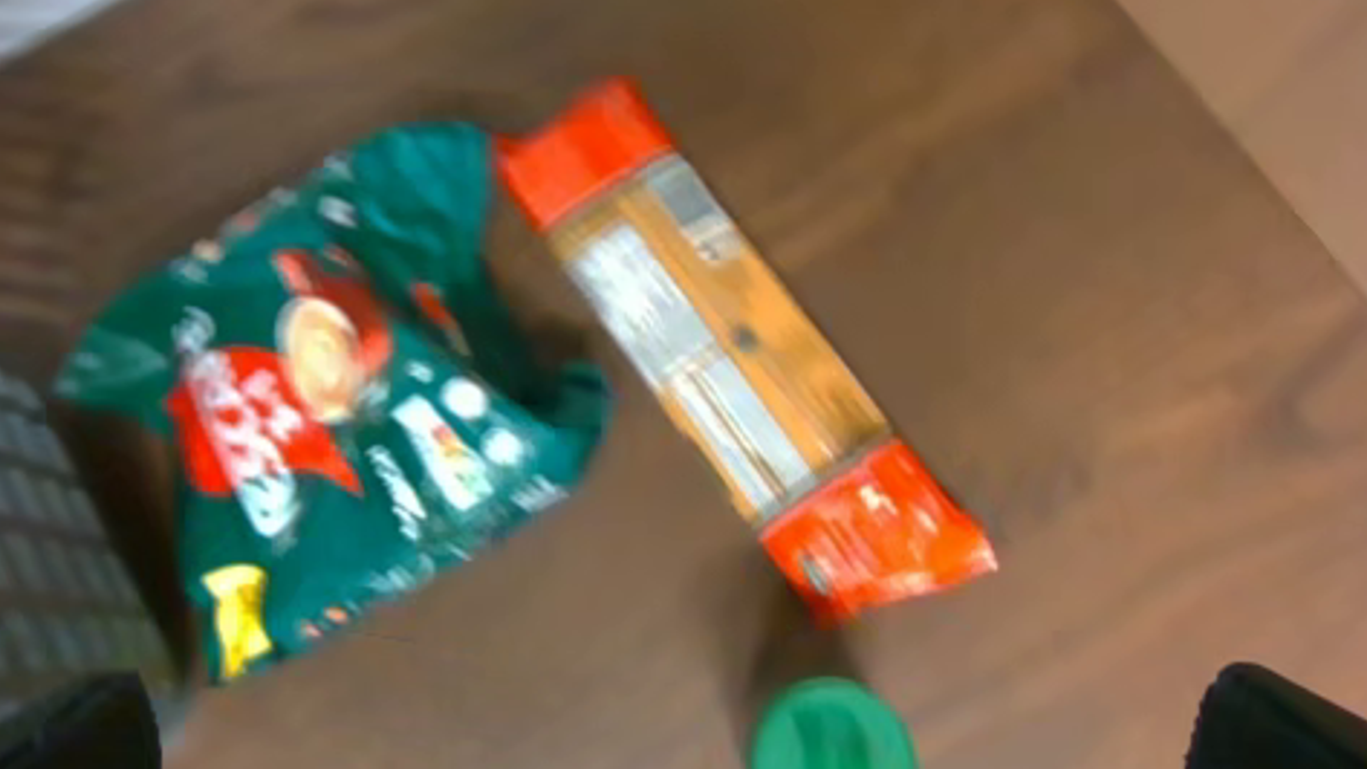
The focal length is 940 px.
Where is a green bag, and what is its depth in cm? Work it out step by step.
Position in the image: (336, 426)
Endpoints: (246, 212), (433, 575)
Size in the image = √((433 − 246)² + (575 − 212)²) = 408 px
Physical size ≈ 17.7 cm
Depth = focal length × physical size ÷ size in the image = 940 × 17.7 ÷ 408 = 40.8 cm
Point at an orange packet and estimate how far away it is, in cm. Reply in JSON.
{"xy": [738, 354], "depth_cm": 45.6}
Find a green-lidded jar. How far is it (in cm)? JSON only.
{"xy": [833, 764], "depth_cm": 36.6}
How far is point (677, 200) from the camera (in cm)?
47.8
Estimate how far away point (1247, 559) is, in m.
0.464
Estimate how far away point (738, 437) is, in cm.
44.8
